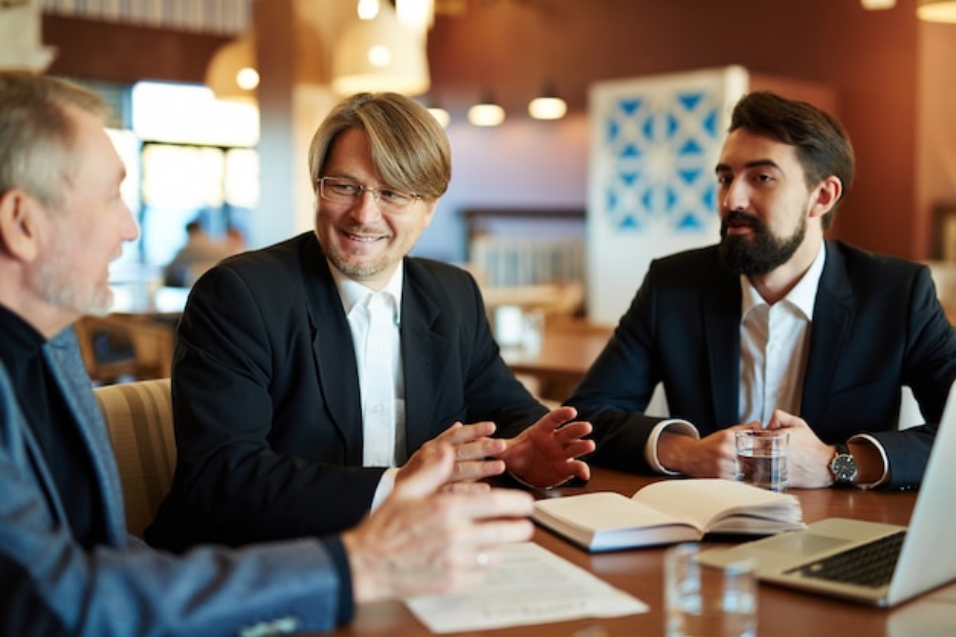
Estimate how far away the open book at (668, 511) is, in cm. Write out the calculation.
Edge pixels: (541, 524), (797, 499)
Physical size: about 37.3 cm
Apparent size = sqrt((797 - 541)^2 + (524 - 499)^2) = 257 px
Focal length: about 1130 px
Distance from the camera = focal length * physical size / apparent size = 1130 * 37.3 / 257 = 164.0 cm
